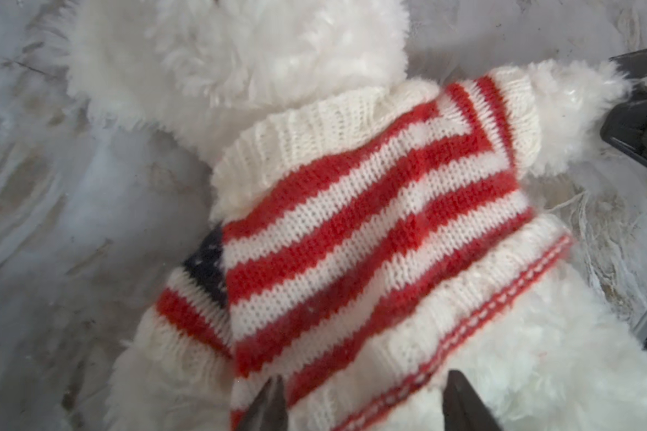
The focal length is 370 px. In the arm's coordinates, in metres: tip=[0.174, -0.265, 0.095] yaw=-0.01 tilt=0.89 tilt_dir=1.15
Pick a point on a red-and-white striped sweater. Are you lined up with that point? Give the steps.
Red-and-white striped sweater: pixel (384, 235)
Going straight down, the gripper lands at: (362, 401)
Offset right in the picture ≈ 0.005 m
Offset up in the picture ≈ 0.039 m
Picture right, in the arm's axes = (cos(yaw), sin(yaw)) = (cos(-0.01), sin(-0.01)) = (1.000, -0.010)
Picture up, in the arm's axes = (-sin(yaw), cos(yaw)) = (0.010, 1.000)
Move = offset right * picture right + offset up * picture up = 0.005 * (1.000, -0.010) + 0.039 * (0.010, 1.000) = (0.005, 0.039) m
New position = tip + move = (0.174, -0.265) + (0.005, 0.039) = (0.179, -0.226) m
Distance to move = sqrt(0.005^2 + 0.039^2) = 0.039 m
Lined up (within 0.02 m)? 0.039 >= 0.02, so no
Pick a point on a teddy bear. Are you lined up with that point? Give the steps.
Teddy bear: pixel (380, 269)
Going straight down, the gripper lands at: (362, 401)
Offset right in the picture ≈ 0.003 m
Offset up in the picture ≈ 0.030 m
Picture right, in the arm's axes = (cos(yaw), sin(yaw)) = (cos(-0.01), sin(-0.01)) = (1.000, -0.010)
Picture up, in the arm's axes = (-sin(yaw), cos(yaw)) = (0.010, 1.000)
Move = offset right * picture right + offset up * picture up = 0.003 * (1.000, -0.010) + 0.030 * (0.010, 1.000) = (0.003, 0.030) m
New position = tip + move = (0.174, -0.265) + (0.003, 0.030) = (0.177, -0.235) m
Distance to move = sqrt(0.003^2 + 0.030^2) = 0.030 m
Lined up (within 0.02 m)? 0.030 >= 0.02, so no
